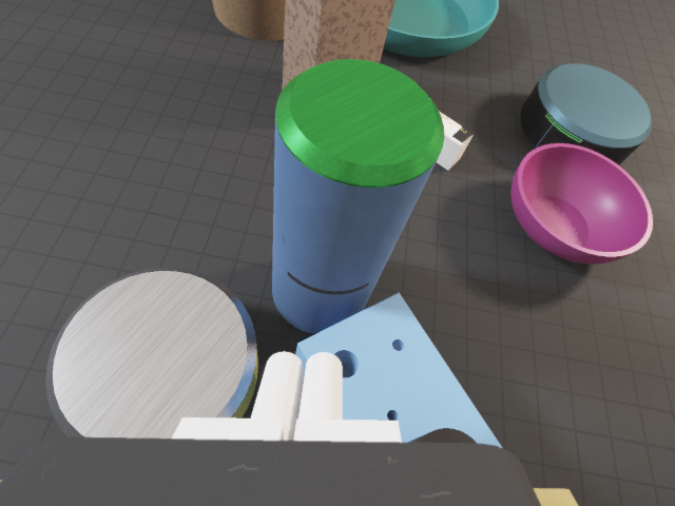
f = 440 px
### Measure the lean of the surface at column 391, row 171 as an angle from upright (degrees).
45

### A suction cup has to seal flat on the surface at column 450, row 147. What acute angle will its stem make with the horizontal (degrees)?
1

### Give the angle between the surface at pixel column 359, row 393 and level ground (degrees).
0

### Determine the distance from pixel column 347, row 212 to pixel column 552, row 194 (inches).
8.9

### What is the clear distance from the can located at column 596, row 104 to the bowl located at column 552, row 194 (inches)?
0.3

